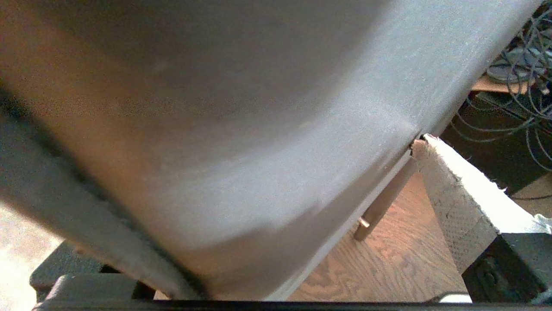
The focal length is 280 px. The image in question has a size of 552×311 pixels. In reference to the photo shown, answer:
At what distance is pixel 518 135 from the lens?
2.305ft

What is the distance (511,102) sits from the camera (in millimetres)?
700

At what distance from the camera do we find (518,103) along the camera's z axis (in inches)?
27.11

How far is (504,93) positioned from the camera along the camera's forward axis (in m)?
0.71

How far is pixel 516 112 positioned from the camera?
2.275 ft

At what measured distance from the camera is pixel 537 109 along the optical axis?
694 mm
